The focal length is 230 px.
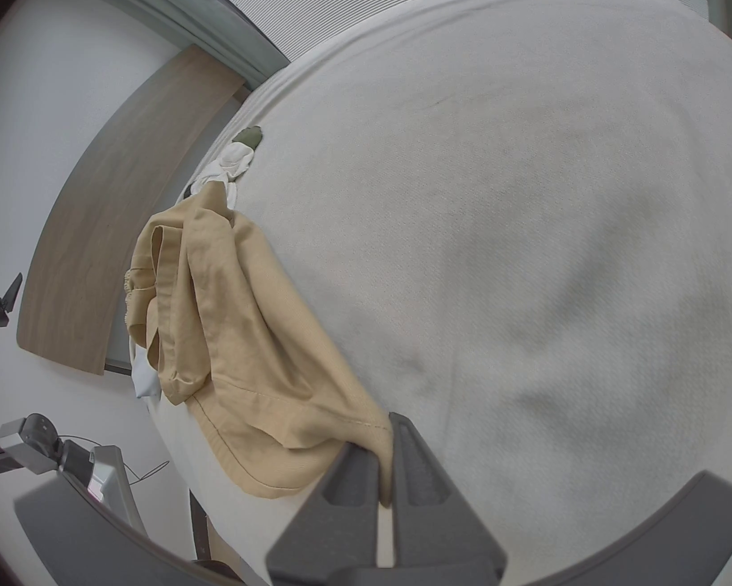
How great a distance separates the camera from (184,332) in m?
0.169

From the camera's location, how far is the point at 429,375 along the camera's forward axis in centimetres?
10.2

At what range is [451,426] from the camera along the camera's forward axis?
8.9cm

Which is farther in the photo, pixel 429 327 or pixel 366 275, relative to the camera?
pixel 366 275

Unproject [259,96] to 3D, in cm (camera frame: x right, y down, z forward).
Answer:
(-45.6, -80.7, 73.4)

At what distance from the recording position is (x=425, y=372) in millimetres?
104

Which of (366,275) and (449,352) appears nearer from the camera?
(449,352)

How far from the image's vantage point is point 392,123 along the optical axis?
18.0 centimetres

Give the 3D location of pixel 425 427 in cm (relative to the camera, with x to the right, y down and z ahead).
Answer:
(2.7, 6.2, 9.5)

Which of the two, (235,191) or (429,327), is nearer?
(429,327)

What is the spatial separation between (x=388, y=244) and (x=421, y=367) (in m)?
0.075

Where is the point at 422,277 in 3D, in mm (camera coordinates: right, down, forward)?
(30, -8, 120)

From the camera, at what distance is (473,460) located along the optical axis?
78 millimetres

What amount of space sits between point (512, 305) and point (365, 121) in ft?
0.744

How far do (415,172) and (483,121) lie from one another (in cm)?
6.3

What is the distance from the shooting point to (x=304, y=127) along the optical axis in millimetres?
290

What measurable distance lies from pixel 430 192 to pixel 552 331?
0.104 metres

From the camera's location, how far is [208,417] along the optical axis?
0.160m

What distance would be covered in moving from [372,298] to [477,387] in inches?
2.91

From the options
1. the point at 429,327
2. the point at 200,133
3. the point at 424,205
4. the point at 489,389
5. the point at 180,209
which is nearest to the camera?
the point at 489,389

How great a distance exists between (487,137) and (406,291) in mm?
117

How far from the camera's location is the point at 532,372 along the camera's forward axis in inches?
3.03

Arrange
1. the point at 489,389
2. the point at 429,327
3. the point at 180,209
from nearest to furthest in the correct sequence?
the point at 489,389
the point at 429,327
the point at 180,209
